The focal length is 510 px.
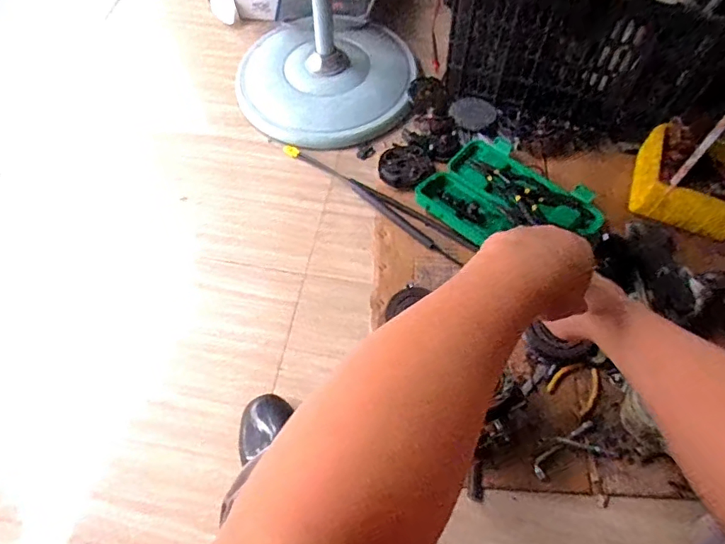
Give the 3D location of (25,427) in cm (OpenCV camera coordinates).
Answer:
(-54.1, 24.9, 82.1)

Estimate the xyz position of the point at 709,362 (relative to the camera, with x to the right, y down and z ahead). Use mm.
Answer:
(241, 63, 357)

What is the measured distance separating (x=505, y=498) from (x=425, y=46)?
887mm

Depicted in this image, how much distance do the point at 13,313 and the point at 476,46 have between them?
1.005m

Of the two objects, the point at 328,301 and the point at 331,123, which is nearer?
the point at 328,301

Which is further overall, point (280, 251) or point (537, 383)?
point (280, 251)

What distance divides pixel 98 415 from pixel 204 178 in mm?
468

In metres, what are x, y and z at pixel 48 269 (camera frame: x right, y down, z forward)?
(-0.599, -0.005, 0.978)

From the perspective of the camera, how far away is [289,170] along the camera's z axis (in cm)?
103.1

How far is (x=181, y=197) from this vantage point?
1.023 metres

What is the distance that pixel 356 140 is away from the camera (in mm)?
1067

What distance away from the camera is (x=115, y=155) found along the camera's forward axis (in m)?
1.080

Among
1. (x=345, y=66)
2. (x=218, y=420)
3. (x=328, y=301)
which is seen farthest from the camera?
(x=345, y=66)

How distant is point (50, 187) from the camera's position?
3.448 ft

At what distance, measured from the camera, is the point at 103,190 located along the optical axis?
1.053m

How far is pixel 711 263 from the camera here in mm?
932

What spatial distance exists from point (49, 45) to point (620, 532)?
1623mm

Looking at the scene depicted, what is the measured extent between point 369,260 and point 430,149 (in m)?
0.271

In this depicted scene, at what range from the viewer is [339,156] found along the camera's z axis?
1.066 m

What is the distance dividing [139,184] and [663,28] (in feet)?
3.386

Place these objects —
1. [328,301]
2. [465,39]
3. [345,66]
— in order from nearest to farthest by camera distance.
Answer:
[328,301]
[465,39]
[345,66]

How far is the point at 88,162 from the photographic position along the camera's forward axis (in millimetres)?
1078

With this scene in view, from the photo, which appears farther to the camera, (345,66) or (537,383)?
(345,66)
